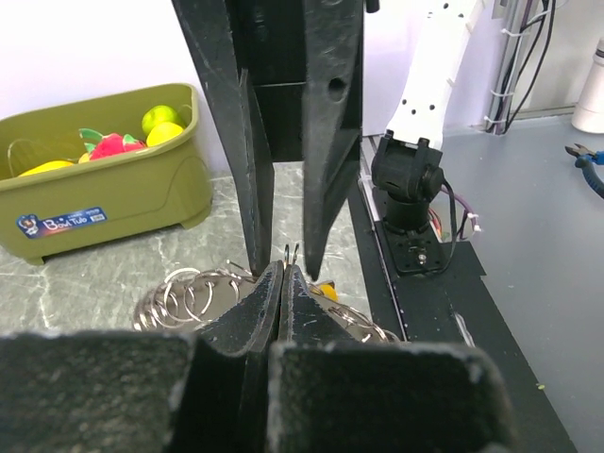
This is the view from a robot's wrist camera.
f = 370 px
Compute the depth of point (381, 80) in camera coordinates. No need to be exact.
72 centimetres
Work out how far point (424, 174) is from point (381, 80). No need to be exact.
35 centimetres
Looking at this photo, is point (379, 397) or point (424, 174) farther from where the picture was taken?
Point (424, 174)
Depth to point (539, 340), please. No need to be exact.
41 centimetres
